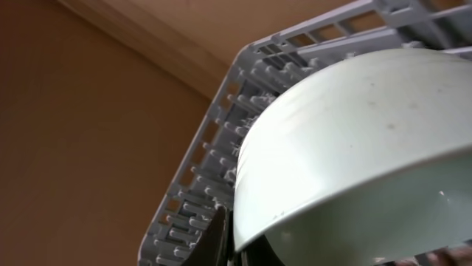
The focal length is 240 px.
How does the arm need to move the fingertips, in the gripper frame, to reach the bowl at pixel (354, 148)?
30 mm to the right, 43 mm up and 19 mm back.
